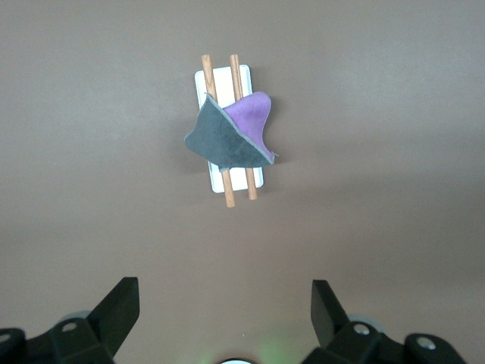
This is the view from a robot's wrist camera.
How far ahead of the fingertips is the towel at (231, 136), measured along the gripper's pointing direction (m)?
=> 0.309 m
What is the up/down distance the TCP must travel in the tool frame to align with the towel at (231, 136) (m)?
=> Up 0.112 m
